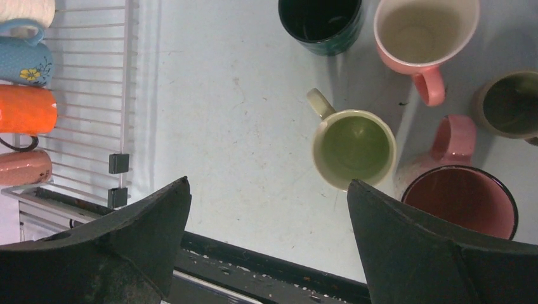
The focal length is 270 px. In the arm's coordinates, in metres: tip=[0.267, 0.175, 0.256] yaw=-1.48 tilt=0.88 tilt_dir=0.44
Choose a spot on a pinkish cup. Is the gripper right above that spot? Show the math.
Pinkish cup: pixel (447, 188)
Where the gripper would land: (337, 150)
Gap right in the image ≈ 0.133 m
Gap up in the image ≈ -0.043 m
Image right, in the arm's axes = (cos(yaw), sin(yaw)) = (cos(-1.48), sin(-1.48)) = (0.091, -0.996)
Image up, in the arm's axes = (-sin(yaw), cos(yaw)) = (0.996, 0.091)
Move = gap right × image right + gap up × image up = 0.133 × (0.091, -0.996) + (-0.043) × (0.996, 0.091) = (-0.031, -0.136) m
Goal = tip + move = (0.267, 0.175) + (-0.031, -0.136) = (0.236, 0.039) m
Distance to move = √((-0.031)² + (-0.136)²) = 0.139 m
Lined up (within 0.02 m)? 0.139 ≥ 0.02, so no
